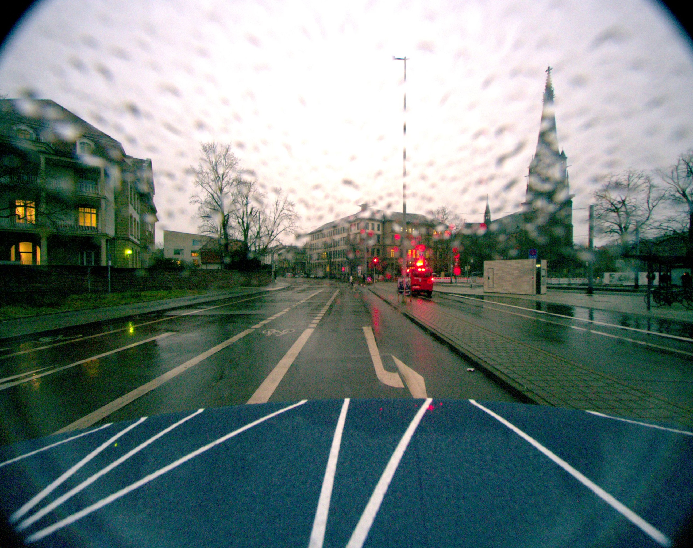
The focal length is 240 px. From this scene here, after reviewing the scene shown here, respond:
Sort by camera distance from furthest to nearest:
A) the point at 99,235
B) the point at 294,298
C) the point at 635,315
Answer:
1. the point at 99,235
2. the point at 294,298
3. the point at 635,315

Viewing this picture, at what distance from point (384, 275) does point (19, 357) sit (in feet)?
232

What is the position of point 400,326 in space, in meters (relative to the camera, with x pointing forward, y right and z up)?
(7.76, 1.69, -1.58)

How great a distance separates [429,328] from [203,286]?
28013mm

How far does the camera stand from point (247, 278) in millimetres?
33673

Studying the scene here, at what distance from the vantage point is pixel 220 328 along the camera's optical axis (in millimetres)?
8171

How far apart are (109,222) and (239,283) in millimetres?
17321

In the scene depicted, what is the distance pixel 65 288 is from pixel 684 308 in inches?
1548

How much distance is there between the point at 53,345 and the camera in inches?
259

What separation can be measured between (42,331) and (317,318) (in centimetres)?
858

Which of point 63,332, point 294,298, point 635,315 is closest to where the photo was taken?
point 63,332

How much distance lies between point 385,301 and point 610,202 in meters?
56.2

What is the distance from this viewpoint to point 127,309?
12.0m

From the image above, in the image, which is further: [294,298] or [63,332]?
[294,298]

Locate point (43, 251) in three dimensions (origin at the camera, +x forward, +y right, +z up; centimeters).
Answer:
(2755, -3439, 282)

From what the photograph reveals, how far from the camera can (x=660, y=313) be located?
1092 centimetres

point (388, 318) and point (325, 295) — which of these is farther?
point (325, 295)

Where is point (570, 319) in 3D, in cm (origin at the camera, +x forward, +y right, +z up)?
(947, 867, -165)

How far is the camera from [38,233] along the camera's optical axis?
2533 centimetres

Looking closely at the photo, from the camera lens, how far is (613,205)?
4358 centimetres

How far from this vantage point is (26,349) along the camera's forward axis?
6.27 m

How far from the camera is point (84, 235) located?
27.2 metres

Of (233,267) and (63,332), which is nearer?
(63,332)
